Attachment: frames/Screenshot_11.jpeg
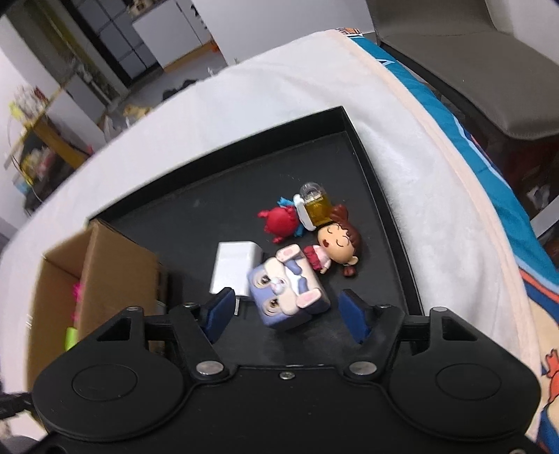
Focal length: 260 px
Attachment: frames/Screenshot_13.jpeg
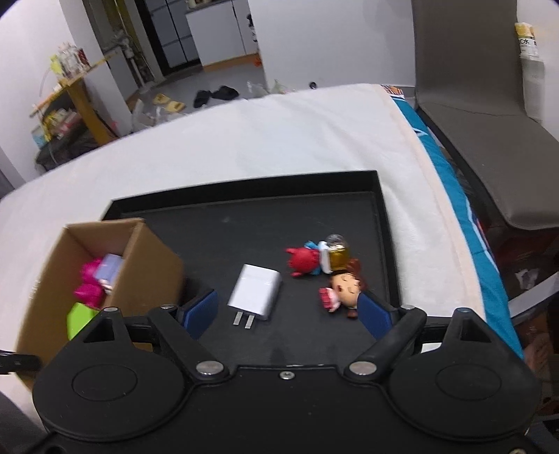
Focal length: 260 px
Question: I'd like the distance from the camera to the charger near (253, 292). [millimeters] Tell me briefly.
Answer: Depth: 232 mm.

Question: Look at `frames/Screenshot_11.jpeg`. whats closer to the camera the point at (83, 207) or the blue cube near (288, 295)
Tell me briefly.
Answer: It's the blue cube near (288, 295).

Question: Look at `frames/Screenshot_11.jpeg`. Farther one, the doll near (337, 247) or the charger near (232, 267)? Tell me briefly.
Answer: The charger, I'd say.

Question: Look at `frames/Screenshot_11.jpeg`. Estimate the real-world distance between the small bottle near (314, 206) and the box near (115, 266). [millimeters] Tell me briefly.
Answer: My estimate is 166 mm.

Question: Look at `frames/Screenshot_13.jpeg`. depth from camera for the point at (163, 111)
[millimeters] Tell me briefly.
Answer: The depth is 1224 mm.

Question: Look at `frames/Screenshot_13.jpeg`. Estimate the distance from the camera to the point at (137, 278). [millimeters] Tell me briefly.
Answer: Somewhere near 184 mm.

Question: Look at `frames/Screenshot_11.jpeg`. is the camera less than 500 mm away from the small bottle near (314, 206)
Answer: Yes

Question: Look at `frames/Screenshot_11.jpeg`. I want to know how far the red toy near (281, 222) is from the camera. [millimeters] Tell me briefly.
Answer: It's 206 mm away.

